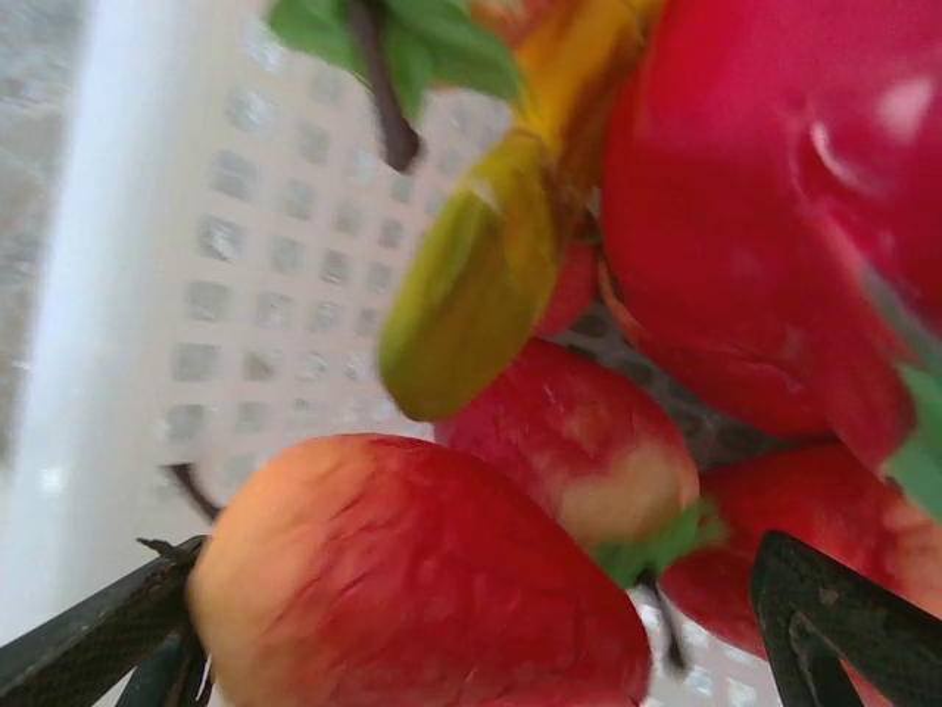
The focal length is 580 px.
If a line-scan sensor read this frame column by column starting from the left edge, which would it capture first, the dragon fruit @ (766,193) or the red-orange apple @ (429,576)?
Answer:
the red-orange apple
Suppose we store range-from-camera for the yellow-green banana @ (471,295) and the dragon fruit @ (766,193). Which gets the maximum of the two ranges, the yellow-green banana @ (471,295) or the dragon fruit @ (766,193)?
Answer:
the yellow-green banana
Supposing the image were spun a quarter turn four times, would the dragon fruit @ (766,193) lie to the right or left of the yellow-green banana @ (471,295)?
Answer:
right
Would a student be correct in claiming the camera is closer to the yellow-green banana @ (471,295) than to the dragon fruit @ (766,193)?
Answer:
no
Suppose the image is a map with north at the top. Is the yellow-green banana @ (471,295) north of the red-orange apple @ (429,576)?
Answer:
yes
